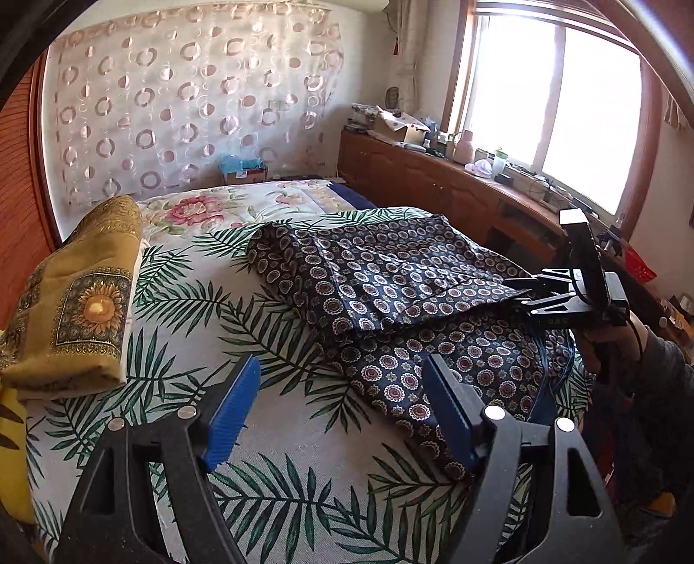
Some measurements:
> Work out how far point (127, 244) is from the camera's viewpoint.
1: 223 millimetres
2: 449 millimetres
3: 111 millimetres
1
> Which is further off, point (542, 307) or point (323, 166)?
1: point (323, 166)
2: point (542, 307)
1
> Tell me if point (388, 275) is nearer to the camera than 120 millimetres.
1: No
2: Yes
1
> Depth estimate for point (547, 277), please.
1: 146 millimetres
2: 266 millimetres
2
